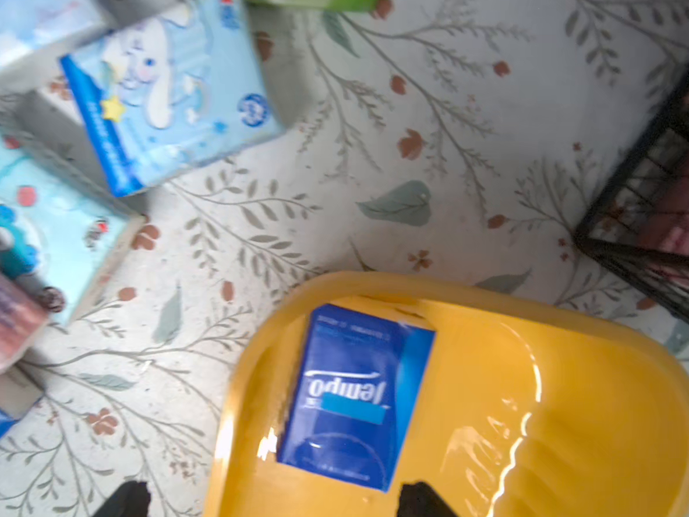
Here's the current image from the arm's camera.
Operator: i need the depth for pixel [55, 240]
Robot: 144 mm
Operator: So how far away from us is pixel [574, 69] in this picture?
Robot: 198 mm
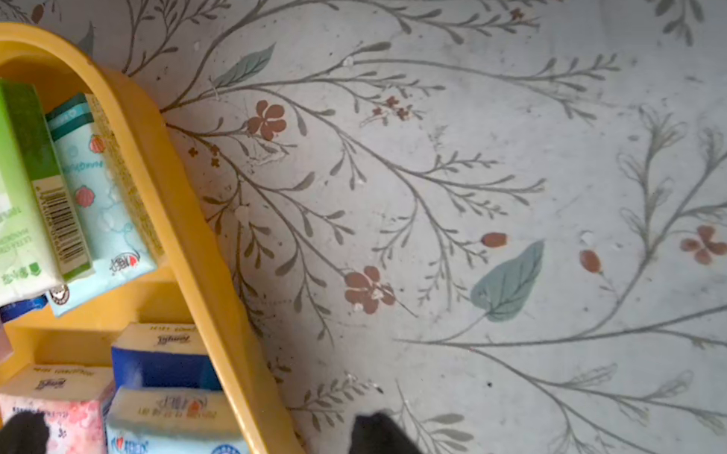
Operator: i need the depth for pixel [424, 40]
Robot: 204 mm
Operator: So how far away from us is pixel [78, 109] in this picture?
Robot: 179 mm
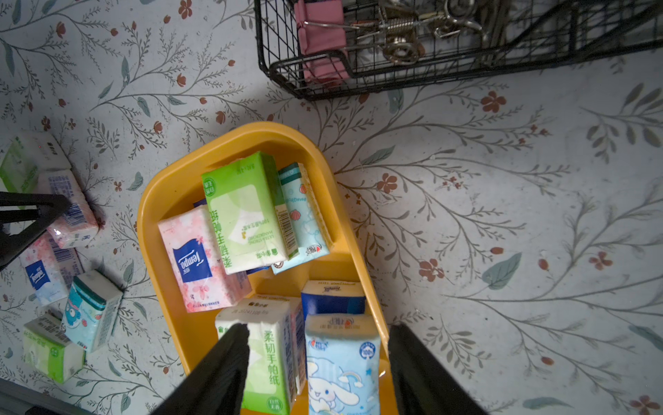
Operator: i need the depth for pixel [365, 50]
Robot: 190 mm
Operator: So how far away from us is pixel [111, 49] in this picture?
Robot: 260 mm
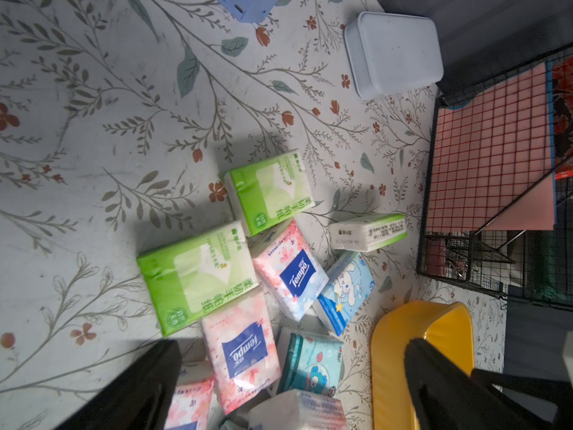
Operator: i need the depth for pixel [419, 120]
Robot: 403 mm
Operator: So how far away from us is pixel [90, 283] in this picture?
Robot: 157 mm
